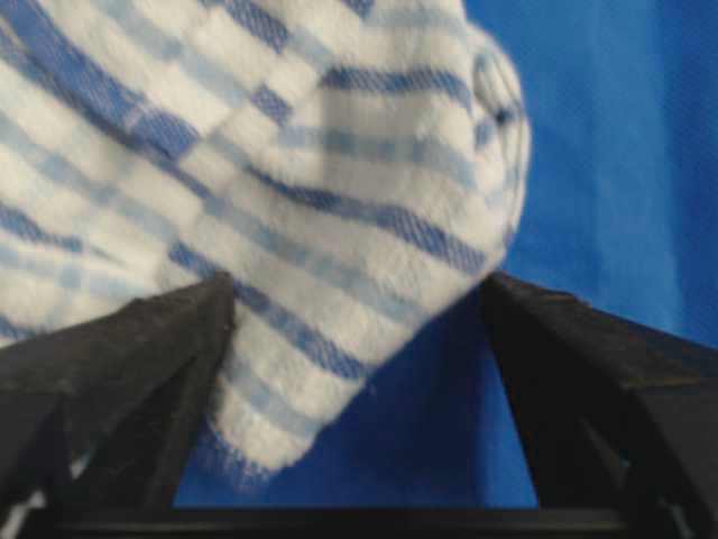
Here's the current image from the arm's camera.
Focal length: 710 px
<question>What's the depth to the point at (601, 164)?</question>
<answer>The point at (601, 164) sits about 0.157 meters away.</answer>
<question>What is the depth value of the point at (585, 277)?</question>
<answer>I'd say 0.156 meters.</answer>
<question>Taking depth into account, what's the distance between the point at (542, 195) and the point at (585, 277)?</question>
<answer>Around 0.020 meters, point to point.</answer>
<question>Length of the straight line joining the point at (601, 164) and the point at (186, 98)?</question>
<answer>Around 0.090 meters, point to point.</answer>
